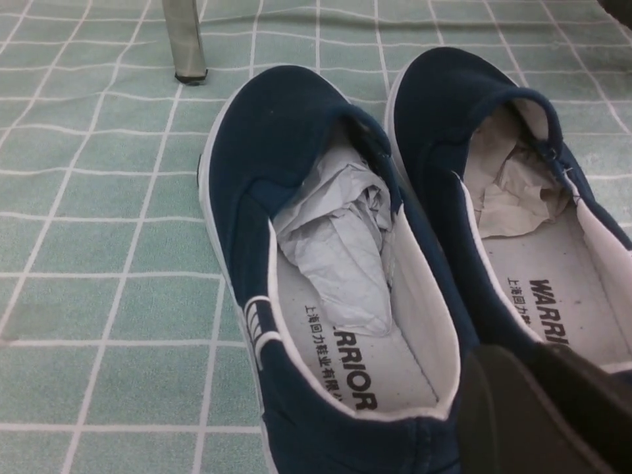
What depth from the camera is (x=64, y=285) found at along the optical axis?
278 mm

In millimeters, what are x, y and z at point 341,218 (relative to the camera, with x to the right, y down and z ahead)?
(10, -8, 247)

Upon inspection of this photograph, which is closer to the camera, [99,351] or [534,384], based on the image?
[534,384]

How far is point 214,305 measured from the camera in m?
0.27

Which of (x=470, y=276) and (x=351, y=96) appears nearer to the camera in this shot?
(x=470, y=276)

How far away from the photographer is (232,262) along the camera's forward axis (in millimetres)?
239

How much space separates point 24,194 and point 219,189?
0.13m

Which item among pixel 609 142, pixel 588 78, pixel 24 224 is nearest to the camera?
pixel 24 224

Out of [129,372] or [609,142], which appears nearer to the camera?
[129,372]

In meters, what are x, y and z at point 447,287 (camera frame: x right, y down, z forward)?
(0.044, 0.017, 0.201)

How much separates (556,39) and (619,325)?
11.96 inches

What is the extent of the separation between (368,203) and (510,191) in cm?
7.5

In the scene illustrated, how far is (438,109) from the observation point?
0.27m

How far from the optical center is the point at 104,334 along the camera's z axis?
258mm

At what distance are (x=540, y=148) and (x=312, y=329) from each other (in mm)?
123

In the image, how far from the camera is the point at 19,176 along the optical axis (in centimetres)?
33.5

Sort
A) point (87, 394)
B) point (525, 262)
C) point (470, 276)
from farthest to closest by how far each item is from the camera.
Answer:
point (525, 262) → point (87, 394) → point (470, 276)

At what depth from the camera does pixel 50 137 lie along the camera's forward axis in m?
0.36

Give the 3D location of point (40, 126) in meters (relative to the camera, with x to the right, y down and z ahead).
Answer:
(-0.174, -0.070, 0.370)

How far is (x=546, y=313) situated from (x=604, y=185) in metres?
0.13

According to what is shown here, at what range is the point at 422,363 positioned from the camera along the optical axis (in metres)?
0.22

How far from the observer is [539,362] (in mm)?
110

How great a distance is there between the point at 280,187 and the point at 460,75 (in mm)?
114
